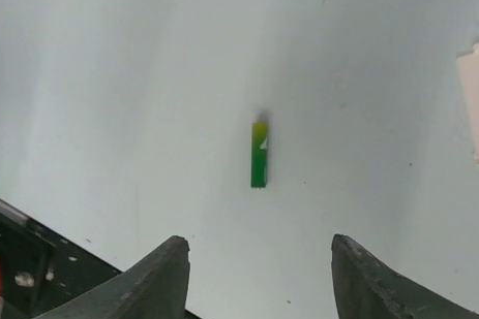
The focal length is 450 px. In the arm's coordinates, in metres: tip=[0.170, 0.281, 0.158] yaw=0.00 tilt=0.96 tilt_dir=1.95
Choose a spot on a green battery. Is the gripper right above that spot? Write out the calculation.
Green battery: at (259, 126)
Spot straight below the gripper: (367, 217)
Gap right in the picture ≈ -0.071 m
Gap up in the picture ≈ 0.060 m
Picture right, in the arm's axes = (cos(yaw), sin(yaw)) = (cos(0.00), sin(0.00)) = (1.000, 0.000)
Picture up, in the arm's axes = (-sin(yaw), cos(yaw)) = (0.000, 1.000)
Move = gap right × picture right + gap up × picture up = -0.071 × (1.000, 0.000) + 0.060 × (0.000, 1.000) = (-0.071, 0.060) m
Goal = tip + move = (0.170, 0.281) + (-0.071, 0.060) = (0.099, 0.341) m
Distance to move = √((-0.071)² + 0.060²) = 0.093 m
Lined up (within 0.02 m)? 0.093 ≥ 0.02, so no
